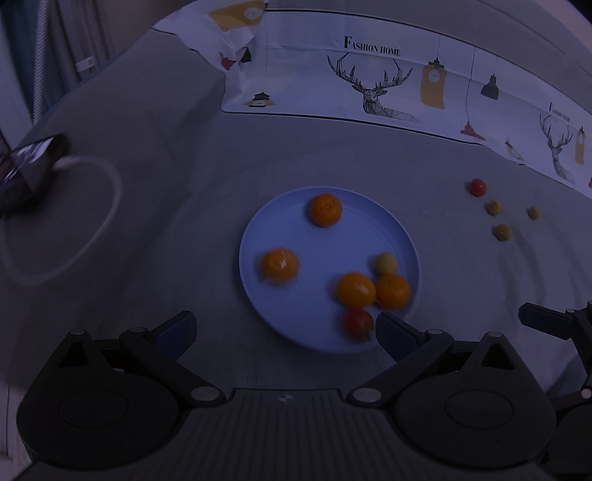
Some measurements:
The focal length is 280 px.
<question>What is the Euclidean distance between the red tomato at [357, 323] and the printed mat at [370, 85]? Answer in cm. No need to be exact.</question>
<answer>52 centimetres</answer>
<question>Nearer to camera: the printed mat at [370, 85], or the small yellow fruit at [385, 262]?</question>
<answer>the small yellow fruit</answer>
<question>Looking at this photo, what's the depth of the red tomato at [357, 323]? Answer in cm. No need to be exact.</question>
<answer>24 centimetres</answer>
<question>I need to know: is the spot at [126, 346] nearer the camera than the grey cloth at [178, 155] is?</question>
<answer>yes</answer>
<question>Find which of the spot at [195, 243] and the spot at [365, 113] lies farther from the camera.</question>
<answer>the spot at [365, 113]</answer>
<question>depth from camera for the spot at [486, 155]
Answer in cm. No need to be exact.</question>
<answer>45 centimetres</answer>
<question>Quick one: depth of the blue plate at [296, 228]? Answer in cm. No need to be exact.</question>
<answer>32 centimetres</answer>
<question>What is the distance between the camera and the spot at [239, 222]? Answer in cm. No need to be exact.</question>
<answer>32 centimetres</answer>
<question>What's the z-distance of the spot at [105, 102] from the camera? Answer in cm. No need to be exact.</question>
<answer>21 centimetres</answer>
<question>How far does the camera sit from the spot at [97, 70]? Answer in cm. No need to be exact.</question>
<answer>26 centimetres</answer>
